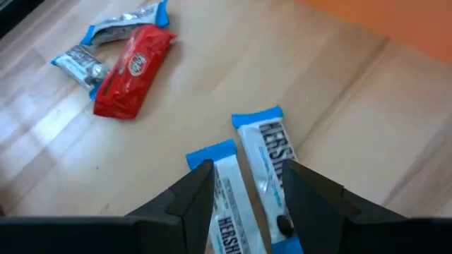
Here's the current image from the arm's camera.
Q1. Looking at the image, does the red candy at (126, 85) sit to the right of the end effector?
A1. no

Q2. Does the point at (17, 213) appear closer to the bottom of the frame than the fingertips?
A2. Yes.

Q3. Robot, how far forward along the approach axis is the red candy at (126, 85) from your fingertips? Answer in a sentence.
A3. The approach depth from the fingertips to the red candy at (126, 85) is about 0.086 m.

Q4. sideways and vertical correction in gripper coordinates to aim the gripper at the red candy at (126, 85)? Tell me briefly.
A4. Shift 0.092 m to the left and 0.026 m up.

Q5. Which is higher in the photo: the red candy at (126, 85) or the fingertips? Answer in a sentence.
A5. In the photo, the red candy at (126, 85) appears higher than the fingertips.

